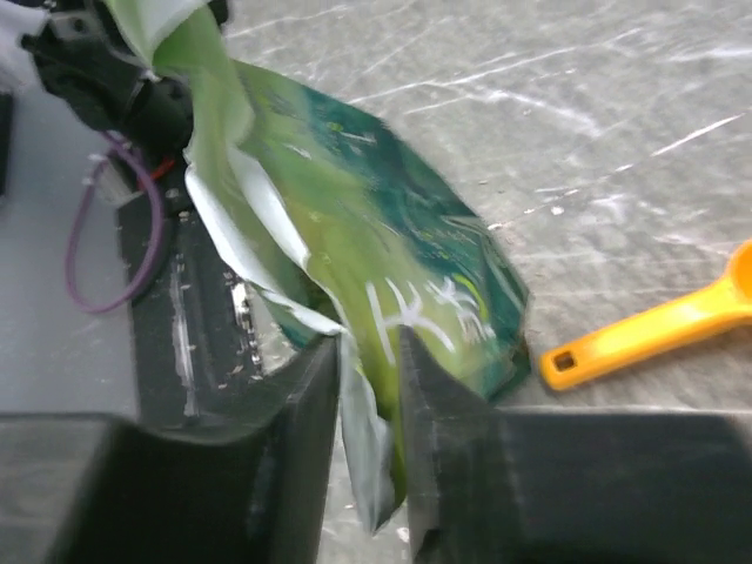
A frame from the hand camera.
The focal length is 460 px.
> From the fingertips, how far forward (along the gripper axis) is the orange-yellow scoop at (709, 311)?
6.5 cm
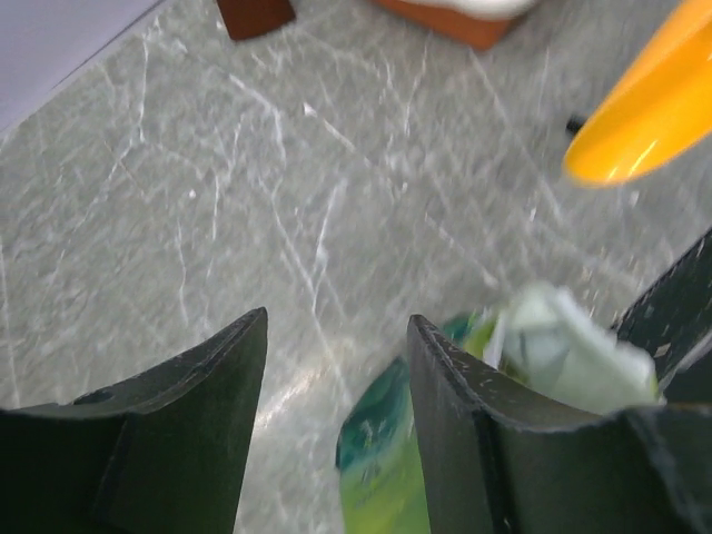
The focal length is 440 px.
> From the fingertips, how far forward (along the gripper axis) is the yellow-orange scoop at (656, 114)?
11.1 cm
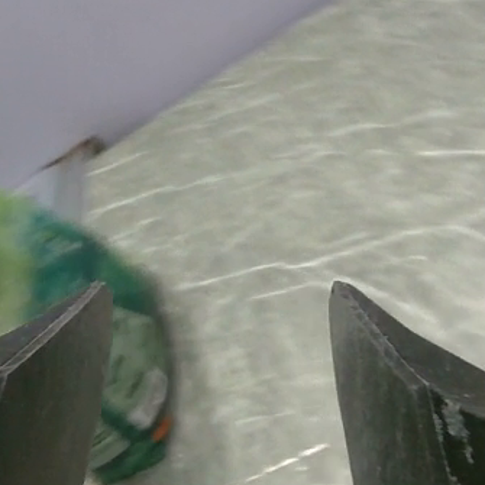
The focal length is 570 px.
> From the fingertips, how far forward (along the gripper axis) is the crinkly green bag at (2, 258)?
15.0 cm
